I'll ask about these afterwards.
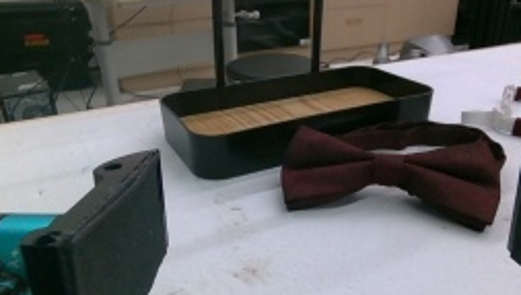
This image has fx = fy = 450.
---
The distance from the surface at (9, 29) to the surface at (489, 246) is 9.1 feet.
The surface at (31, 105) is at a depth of 5.1 feet.
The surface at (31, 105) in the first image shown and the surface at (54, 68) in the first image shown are 3.9 feet apart.
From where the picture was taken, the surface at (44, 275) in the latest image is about 0.2 feet away.
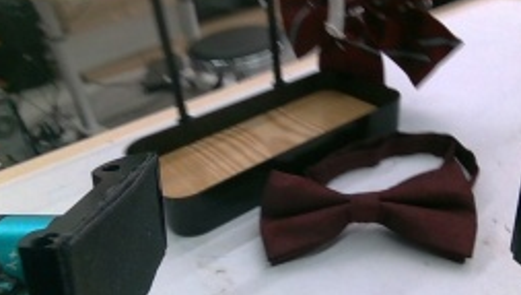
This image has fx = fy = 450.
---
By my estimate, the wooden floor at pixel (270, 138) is 1.2 feet from the camera.
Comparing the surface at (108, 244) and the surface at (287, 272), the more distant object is the surface at (287, 272).
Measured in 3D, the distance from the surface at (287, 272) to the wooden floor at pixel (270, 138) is 0.4 feet.
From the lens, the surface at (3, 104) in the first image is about 5.0 feet away.
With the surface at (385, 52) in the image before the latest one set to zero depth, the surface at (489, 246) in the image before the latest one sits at -9.3 feet.
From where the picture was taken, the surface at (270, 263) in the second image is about 0.8 feet away.
